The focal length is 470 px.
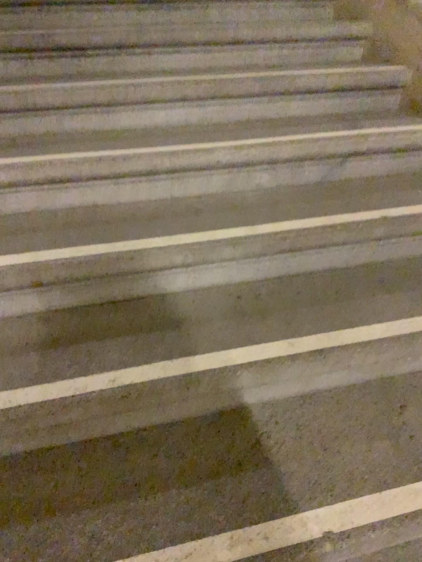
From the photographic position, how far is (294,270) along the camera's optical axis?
4.34ft

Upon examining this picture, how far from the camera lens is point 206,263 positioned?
1271 mm

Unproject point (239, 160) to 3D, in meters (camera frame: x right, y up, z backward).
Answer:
(0.09, 0.36, -1.46)

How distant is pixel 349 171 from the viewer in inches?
60.1

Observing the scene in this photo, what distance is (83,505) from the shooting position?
2.94 feet

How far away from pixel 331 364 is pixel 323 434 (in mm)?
159

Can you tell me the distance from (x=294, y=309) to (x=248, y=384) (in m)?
0.25

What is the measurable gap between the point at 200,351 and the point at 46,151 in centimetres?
80

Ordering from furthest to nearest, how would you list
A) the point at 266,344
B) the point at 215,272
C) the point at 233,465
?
the point at 215,272, the point at 266,344, the point at 233,465

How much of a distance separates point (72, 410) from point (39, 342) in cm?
21

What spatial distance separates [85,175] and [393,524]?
46.4 inches

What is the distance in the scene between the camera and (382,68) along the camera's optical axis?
1778 millimetres

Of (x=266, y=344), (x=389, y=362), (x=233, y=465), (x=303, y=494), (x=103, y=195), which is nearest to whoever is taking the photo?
(x=303, y=494)

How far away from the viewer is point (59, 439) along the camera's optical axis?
103cm

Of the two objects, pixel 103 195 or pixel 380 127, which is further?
pixel 380 127

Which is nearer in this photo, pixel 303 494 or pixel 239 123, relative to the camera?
pixel 303 494

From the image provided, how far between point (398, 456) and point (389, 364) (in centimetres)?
23

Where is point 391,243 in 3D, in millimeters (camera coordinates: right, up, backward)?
(529, 91, -1365)

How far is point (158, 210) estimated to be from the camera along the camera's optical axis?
4.42 ft

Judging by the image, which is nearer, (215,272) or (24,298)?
(24,298)

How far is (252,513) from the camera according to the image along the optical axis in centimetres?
86

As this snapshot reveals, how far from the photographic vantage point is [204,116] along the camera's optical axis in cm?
160

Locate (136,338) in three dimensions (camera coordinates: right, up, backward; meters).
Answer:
(-0.17, -0.15, -1.09)
